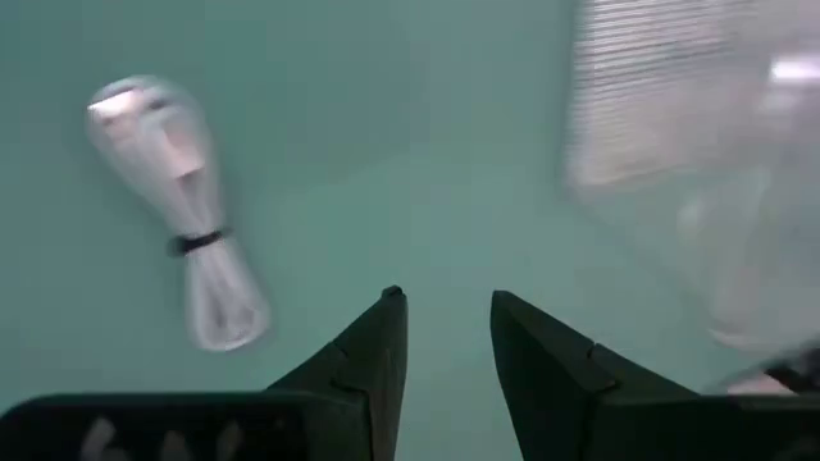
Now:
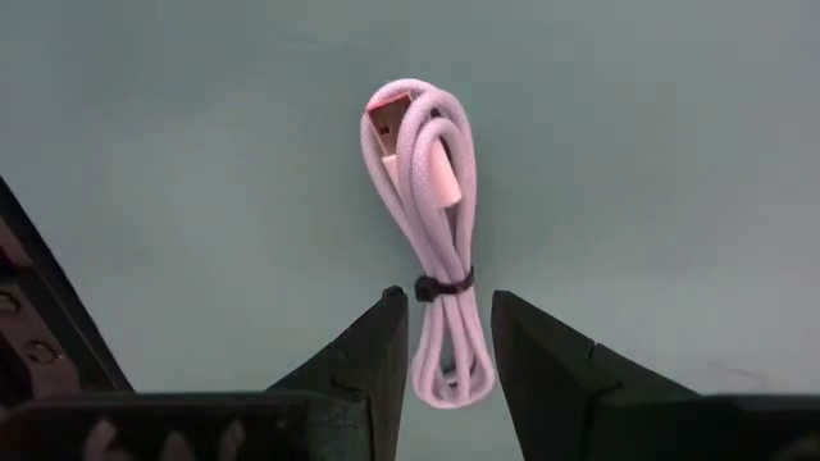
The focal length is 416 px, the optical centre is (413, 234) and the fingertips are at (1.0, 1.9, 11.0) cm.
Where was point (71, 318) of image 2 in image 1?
out of view
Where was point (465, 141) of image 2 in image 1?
[196, 117]
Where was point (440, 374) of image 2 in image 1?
[212, 322]
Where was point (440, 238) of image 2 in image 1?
[183, 203]
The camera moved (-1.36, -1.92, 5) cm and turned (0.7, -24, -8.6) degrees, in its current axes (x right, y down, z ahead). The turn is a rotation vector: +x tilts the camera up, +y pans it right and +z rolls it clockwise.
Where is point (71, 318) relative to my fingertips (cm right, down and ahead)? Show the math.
Same point in image 1: out of view, so can't triangulate
Depth by eye ≈ 14.9 cm
Right of the camera ≈ -12.4 cm
Down from the camera ≈ 3.0 cm
From the fingertips = (right, down, depth) - fingertips = (-12.4, 3.0, 14.9) - (1.0, 1.9, 11.0) = (-13.4, 1.1, 3.9) cm
Is that point where the fingertips would close? no
